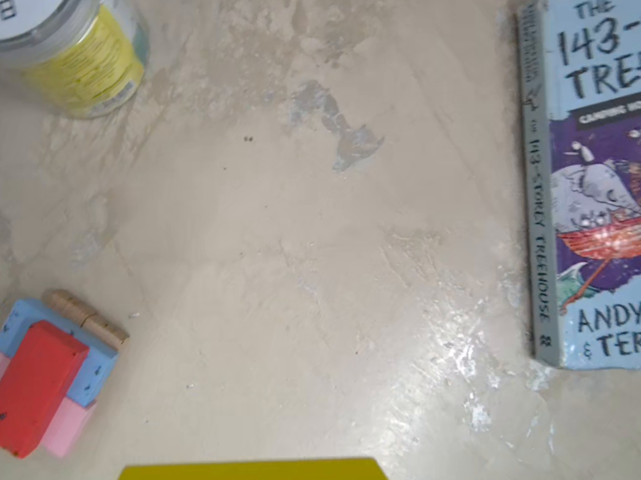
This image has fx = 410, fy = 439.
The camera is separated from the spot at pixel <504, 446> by 264 mm.
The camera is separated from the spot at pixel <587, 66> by 256 mm.
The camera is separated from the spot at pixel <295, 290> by 250 mm.
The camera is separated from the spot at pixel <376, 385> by 254 mm.
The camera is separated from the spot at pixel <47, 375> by 187 mm.
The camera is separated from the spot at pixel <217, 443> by 239 mm.
